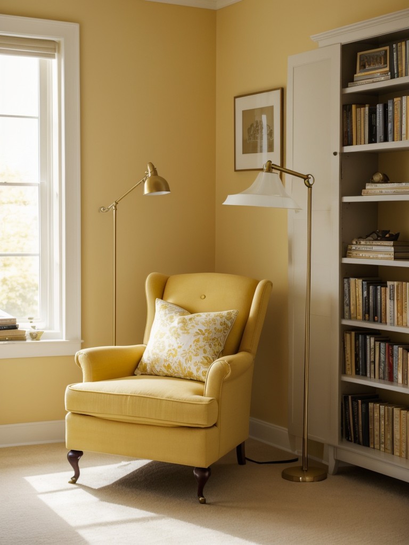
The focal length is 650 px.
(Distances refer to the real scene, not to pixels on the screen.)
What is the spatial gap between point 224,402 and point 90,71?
2163mm

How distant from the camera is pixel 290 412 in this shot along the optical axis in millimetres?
3627

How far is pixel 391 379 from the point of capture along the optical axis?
3098mm

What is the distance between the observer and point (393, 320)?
306 cm

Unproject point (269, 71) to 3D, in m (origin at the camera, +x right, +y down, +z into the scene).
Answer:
(0.39, -1.19, 3.87)

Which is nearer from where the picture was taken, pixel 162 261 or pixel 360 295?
pixel 360 295

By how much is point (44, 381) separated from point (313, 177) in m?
1.97

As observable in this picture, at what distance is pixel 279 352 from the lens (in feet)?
12.6

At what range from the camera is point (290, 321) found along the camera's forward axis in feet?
11.8

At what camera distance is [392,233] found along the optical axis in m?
3.19

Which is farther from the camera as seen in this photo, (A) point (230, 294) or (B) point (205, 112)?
(B) point (205, 112)

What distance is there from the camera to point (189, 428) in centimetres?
293

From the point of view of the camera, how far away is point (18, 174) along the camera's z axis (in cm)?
394

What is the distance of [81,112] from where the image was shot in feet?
12.9

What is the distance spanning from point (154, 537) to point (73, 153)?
7.38 ft

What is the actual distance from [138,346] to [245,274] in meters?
0.91

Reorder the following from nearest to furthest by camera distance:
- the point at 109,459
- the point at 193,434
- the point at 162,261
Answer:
the point at 193,434, the point at 109,459, the point at 162,261

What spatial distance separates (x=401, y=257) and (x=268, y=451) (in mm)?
1444

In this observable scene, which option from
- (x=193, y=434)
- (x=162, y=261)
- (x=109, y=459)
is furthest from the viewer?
(x=162, y=261)

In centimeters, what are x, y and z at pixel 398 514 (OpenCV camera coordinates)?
(84, 105, 284)

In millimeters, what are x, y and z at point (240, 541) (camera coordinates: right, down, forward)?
(145, 1066, 2598)

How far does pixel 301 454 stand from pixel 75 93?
8.08ft
